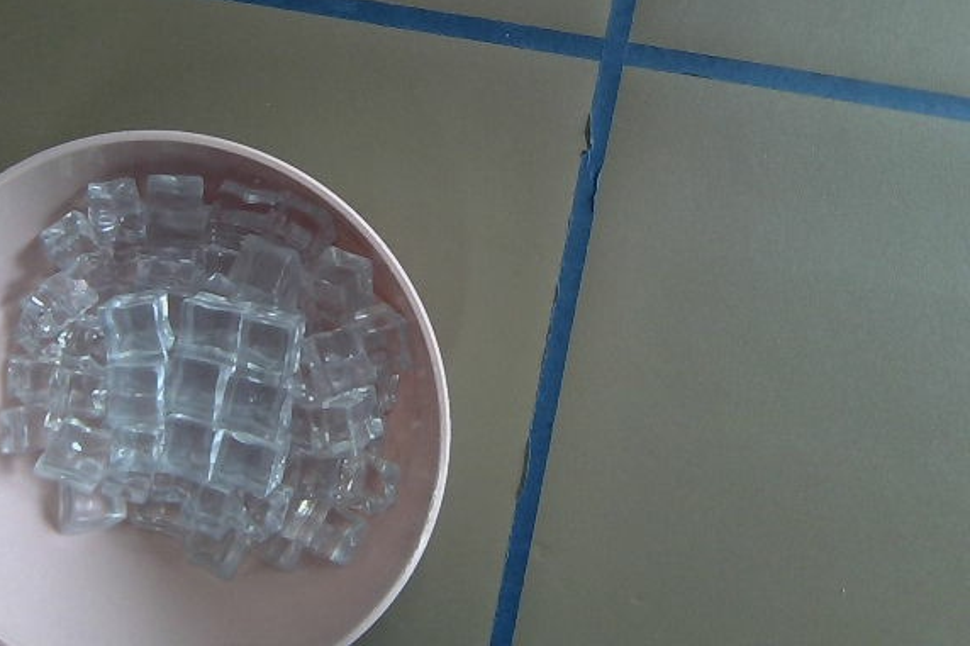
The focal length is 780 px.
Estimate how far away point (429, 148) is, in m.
0.355
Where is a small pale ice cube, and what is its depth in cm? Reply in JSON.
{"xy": [82, 511], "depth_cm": 32.2}
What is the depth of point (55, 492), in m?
0.325
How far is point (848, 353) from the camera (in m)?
0.351
